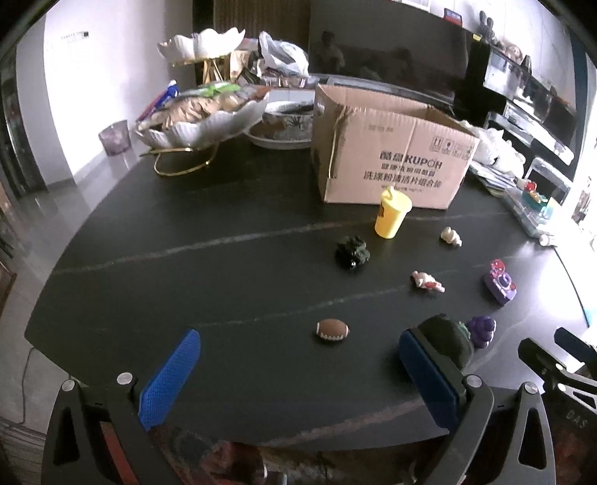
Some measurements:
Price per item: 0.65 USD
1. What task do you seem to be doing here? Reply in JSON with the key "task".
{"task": "picking up small objects from a table"}
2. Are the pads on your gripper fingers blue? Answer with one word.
Yes
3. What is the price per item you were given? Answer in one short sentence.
The price per item is 0.65 USD.
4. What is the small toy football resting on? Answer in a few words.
On the dark table
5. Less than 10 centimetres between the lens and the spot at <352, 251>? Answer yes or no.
No
